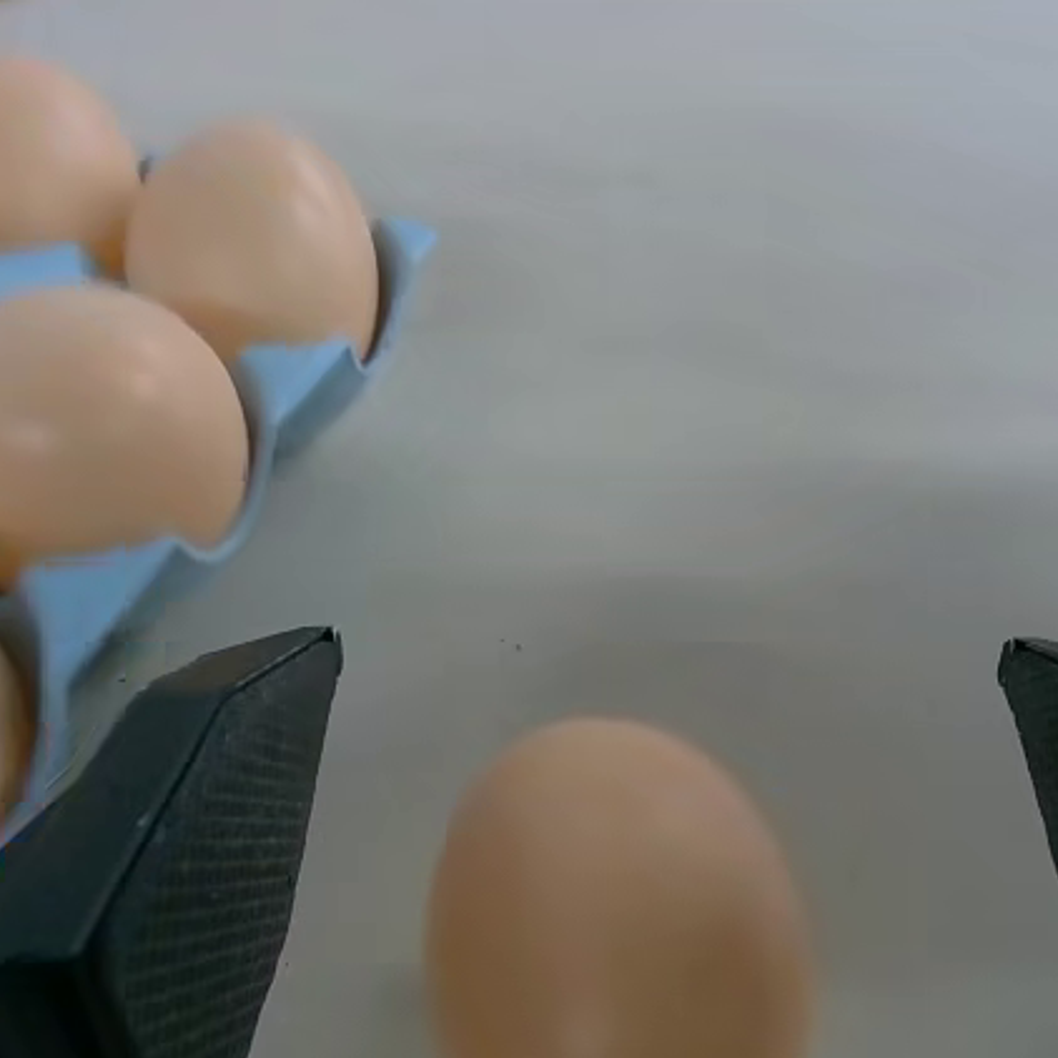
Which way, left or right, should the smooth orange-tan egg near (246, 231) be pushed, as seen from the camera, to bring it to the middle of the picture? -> right
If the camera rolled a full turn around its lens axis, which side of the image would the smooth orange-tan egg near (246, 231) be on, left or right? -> left
